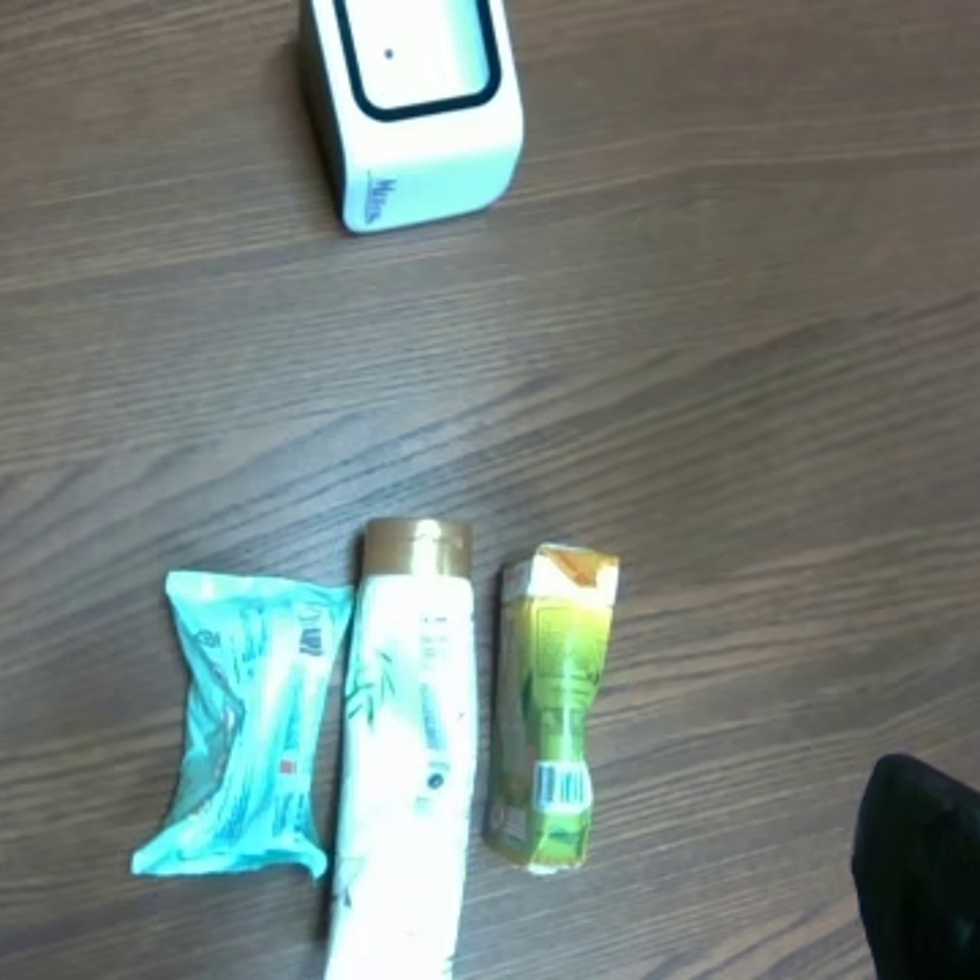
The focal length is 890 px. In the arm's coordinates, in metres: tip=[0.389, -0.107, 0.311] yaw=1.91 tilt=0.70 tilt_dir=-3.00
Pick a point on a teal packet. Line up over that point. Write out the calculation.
Teal packet: pixel (262, 630)
Going straight down, the gripper lands at: (264, 721)
Error right in the image ≈ -0.002 m
Error up in the image ≈ 0.039 m
Image right, in the arm's axes = (cos(yaw), sin(yaw)) = (cos(1.91), sin(1.91)) = (-0.333, 0.943)
Image up, in the arm's axes = (-sin(yaw), cos(yaw)) = (-0.943, -0.333)
Move = error right × image right + error up × image up = -0.002 × (-0.333, 0.943) + 0.039 × (-0.943, -0.333) = (-0.036, -0.015) m
Target = tip + move = (0.389, -0.107) + (-0.036, -0.015) = (0.353, -0.122) m
Distance to move = √((-0.036)² + (-0.015)²) = 0.039 m
Lined up before the move (within 0.02 m)? 0.039 ≥ 0.02, so no
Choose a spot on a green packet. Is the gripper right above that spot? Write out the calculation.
Green packet: pixel (559, 586)
Going straight down, the gripper lands at: (264, 721)
Error right in the image ≈ 0.121 m
Error up in the image ≈ 0.058 m
Image right, in the arm's axes = (cos(yaw), sin(yaw)) = (cos(1.91), sin(1.91)) = (-0.333, 0.943)
Image up, in the arm's axes = (-sin(yaw), cos(yaw)) = (-0.943, -0.333)
Move = error right × image right + error up × image up = 0.121 × (-0.333, 0.943) + 0.058 × (-0.943, -0.333) = (-0.095, 0.095) m
Target = tip + move = (0.389, -0.107) + (-0.095, 0.095) = (0.294, -0.012) m
Distance to move = √((-0.095)² + 0.095²) = 0.134 m
Lined up (within 0.02 m)? 0.134 ≥ 0.02, so no
